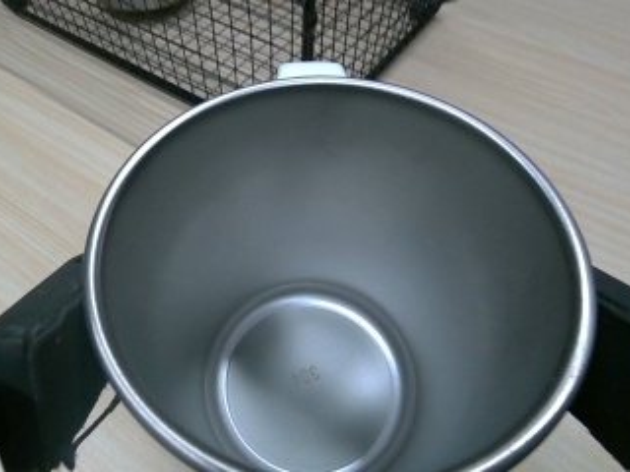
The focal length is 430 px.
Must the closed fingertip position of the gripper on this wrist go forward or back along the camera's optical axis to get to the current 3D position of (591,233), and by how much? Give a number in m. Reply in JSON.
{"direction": "forward", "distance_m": 0.134}

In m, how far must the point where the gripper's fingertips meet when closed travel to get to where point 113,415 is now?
0.13

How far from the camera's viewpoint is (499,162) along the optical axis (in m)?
0.08

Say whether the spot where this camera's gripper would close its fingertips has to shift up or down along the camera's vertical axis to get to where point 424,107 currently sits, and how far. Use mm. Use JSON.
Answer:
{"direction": "up", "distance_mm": 32}

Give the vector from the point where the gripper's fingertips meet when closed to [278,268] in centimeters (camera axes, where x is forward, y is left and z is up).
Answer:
(-0.2, 0.9, -0.2)

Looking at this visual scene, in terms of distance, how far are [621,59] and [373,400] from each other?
0.36m

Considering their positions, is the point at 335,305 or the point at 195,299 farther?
the point at 335,305

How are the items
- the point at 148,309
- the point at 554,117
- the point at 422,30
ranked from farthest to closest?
the point at 422,30
the point at 554,117
the point at 148,309

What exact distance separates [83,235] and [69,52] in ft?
0.59

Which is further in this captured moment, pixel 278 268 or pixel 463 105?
pixel 463 105

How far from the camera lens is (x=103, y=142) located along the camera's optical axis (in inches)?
10.43

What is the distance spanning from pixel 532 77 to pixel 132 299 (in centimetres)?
33.6

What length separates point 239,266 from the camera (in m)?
0.10

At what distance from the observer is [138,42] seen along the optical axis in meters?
0.32

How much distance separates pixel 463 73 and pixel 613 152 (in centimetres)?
11.0

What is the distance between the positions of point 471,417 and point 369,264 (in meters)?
0.04

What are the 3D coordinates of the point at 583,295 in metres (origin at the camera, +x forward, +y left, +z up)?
(0.070, -0.042, -0.009)

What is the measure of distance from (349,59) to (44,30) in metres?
0.25

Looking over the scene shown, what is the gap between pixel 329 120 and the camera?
3.59 inches

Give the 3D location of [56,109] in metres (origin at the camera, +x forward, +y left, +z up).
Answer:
(0.281, 0.179, 0.088)

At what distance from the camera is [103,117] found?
27.8 cm

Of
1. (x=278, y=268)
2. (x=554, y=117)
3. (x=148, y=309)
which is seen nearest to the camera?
(x=148, y=309)

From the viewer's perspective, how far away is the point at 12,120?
273 millimetres

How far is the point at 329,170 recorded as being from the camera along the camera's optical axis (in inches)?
3.84

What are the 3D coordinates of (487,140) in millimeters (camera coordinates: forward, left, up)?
(84, -32, 18)

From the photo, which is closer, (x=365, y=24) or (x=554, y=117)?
(x=554, y=117)

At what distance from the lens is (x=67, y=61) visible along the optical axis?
309mm
